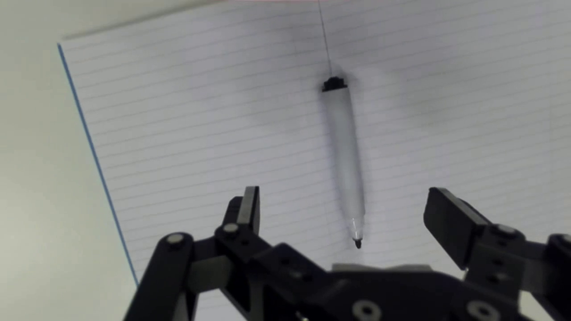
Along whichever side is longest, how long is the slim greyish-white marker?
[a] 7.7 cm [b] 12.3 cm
b
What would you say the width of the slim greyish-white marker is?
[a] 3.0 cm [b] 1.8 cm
b
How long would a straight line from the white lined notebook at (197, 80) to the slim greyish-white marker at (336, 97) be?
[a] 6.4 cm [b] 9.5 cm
b
